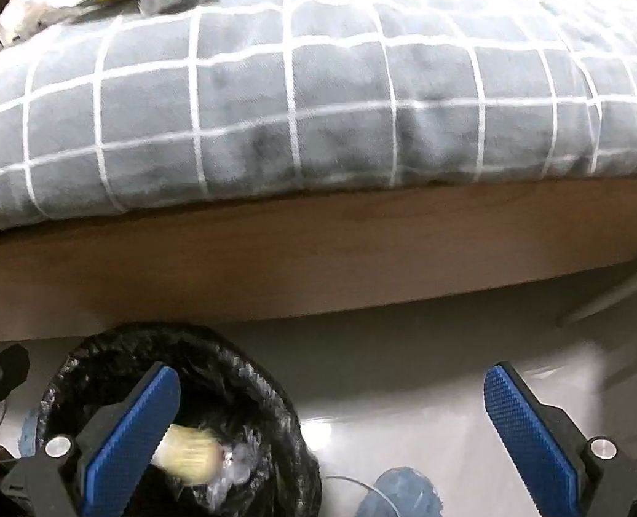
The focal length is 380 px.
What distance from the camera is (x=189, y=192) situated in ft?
0.60

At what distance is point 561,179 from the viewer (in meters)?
0.23

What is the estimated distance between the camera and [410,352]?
59.9 cm

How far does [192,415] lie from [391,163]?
42.1 centimetres

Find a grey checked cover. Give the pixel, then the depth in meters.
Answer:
(326, 108), 0.165 meters

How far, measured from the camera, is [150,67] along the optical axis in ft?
0.50

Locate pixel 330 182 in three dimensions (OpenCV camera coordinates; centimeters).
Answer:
(0.6, -3.8, 19.0)

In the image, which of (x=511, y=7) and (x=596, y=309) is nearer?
(x=511, y=7)

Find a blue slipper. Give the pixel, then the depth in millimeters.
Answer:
(400, 508), 438 millimeters

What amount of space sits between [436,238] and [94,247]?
9.83 inches

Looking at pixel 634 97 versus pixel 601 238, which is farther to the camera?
pixel 601 238

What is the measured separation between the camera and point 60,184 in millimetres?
159

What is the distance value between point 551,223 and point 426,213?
0.13 m

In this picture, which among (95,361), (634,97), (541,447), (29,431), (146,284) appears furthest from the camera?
(29,431)

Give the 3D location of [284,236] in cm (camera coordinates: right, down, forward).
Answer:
(-2.3, -1.4, 25.4)

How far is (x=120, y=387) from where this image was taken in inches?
14.00

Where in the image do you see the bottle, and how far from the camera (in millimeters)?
(190, 453), 396 millimeters

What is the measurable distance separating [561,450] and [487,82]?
0.17 metres

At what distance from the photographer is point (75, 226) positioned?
21.0 centimetres

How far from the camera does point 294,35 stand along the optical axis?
0.16 meters
